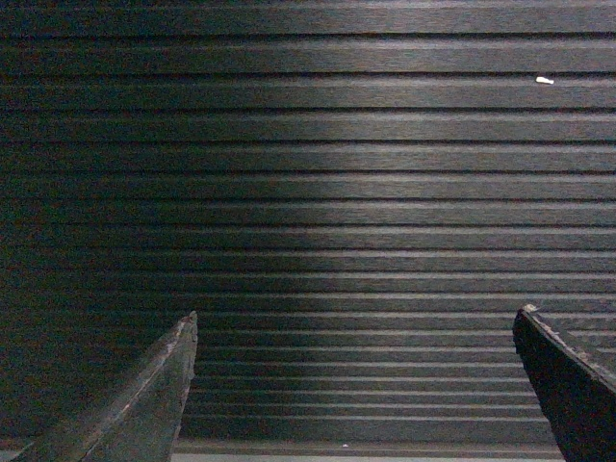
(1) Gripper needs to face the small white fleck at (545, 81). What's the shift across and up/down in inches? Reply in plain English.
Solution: The offset is 5.4 in right and 1.3 in up.
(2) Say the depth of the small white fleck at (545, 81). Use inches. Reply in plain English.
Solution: Maybe 10.0 in.
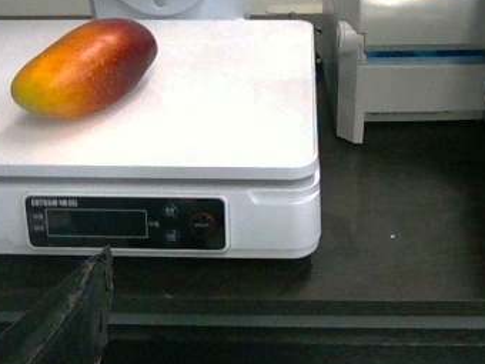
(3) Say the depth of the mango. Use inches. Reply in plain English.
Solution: Maybe 15.6 in.
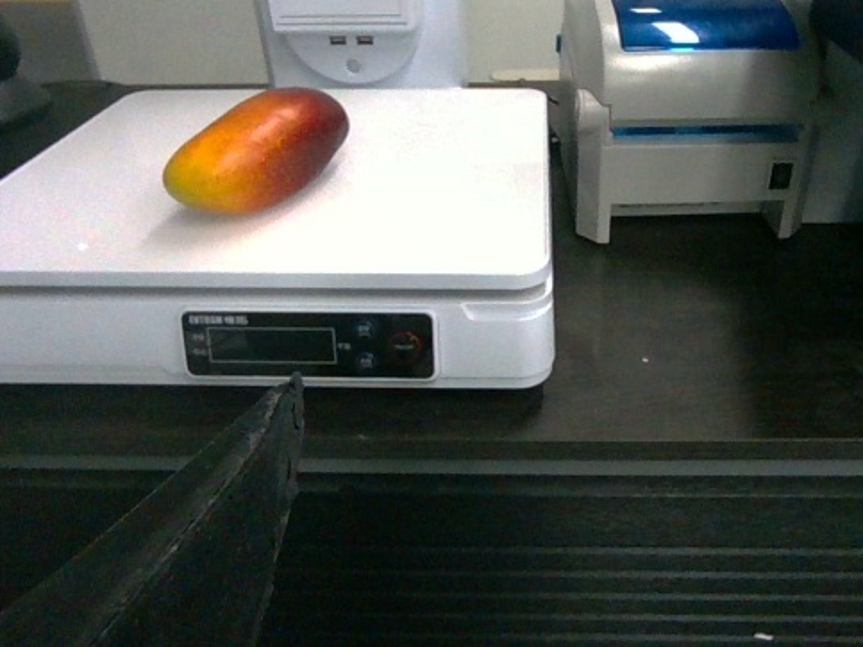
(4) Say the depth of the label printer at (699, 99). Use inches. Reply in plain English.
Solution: Maybe 19.7 in.
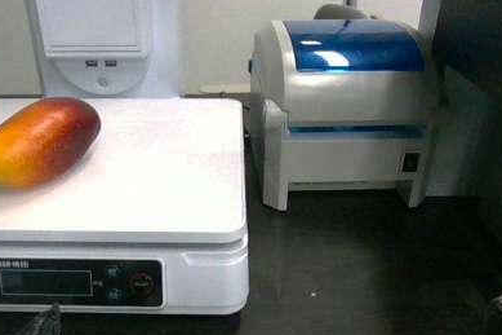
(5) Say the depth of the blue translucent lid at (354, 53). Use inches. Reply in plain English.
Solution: Maybe 19.7 in.
